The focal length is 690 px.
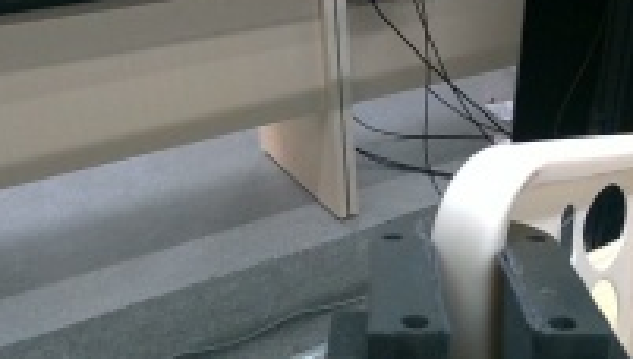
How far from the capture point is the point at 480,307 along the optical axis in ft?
0.31

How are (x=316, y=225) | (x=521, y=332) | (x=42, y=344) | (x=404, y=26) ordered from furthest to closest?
(x=316, y=225), (x=404, y=26), (x=42, y=344), (x=521, y=332)

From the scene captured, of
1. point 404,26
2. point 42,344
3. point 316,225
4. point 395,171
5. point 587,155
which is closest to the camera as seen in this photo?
point 587,155

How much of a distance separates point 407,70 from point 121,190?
0.97 metres

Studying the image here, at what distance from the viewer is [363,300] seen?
156.2 centimetres

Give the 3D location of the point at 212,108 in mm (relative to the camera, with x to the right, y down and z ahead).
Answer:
(-230, -159, 1622)

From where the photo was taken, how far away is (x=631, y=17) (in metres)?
1.34

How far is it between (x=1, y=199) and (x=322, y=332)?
3.918 ft

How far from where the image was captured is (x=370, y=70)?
5.666 ft

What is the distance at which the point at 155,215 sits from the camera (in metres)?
2.02

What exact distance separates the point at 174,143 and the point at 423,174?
2.597 feet

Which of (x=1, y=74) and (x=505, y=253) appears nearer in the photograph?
(x=505, y=253)

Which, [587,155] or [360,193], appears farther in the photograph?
[360,193]

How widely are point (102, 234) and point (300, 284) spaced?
2.055 feet

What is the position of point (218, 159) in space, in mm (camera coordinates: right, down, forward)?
(-309, -62, 2303)

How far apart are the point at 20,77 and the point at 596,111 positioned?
3.961 feet

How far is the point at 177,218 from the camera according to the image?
6.504ft

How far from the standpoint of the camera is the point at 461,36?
1.76 m

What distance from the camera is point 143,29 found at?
1.49 m

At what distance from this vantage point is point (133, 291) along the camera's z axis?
5.558 feet

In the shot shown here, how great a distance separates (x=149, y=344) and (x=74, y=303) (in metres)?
0.27

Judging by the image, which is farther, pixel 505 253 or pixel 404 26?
pixel 404 26

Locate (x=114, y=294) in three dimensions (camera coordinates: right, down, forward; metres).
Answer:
(-0.475, 0.279, 1.693)
